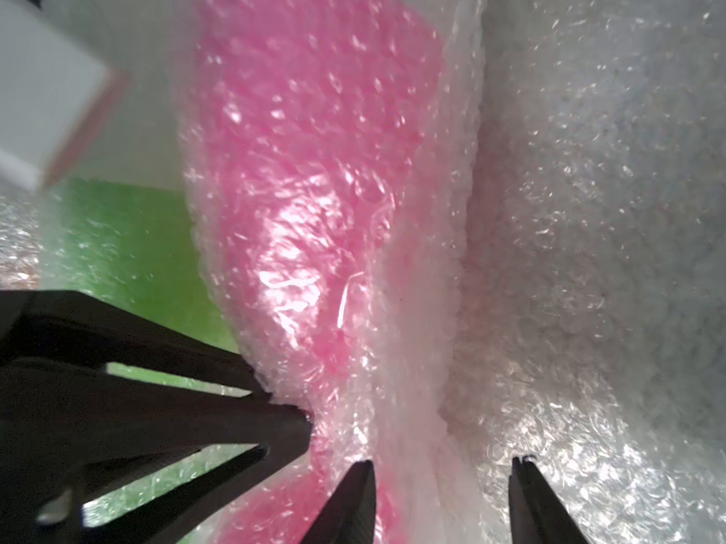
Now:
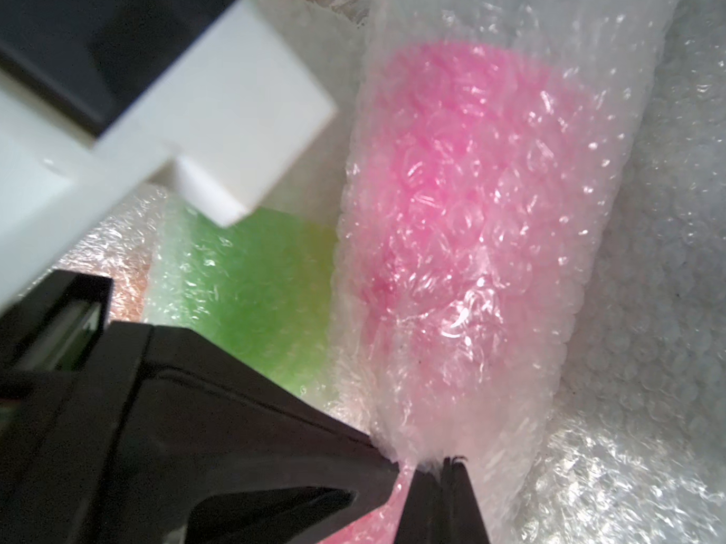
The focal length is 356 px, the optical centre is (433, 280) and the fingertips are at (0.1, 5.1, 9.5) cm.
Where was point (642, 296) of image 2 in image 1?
[527, 230]
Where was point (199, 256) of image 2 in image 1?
[73, 240]
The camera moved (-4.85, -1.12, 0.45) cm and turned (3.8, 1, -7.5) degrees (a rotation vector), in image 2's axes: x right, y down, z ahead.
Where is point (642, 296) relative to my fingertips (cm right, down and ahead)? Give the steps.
Match in image 1: (527, 230)
Lens distortion: small
With the camera's turn undone = (527, 230) rotated by (-3.8, -1, 7.5) degrees = (524, 266)
Disparity in x = 524 − 642 = -118 px
Pixels from centre = 524 − 433 = 91 px
Depth = (focal length × move right − pixels from centre × move ahead) / disparity = (356 × (-4.85) − 91 × 0.45) / (-118) = (-1726.6 − 40.95) / (-118) = -1767.55 / (-118) = 15.0 cm
Right of the camera = (x − centre x) × depth / focal length = (642 − 433) × 15.0 / 356 = 8.8 cm
Down from the camera = (y − centre y) × depth / focal length = (296 − 280) × 15.0 / 356 = 0.7 cm
From the fingertips = (right, down, depth) − fingertips = (8.8, 0.7, 15.0) − (0.1, 5.1, 9.5) = (8.7, -4.4, 5.5) cm
Between the fingers? no
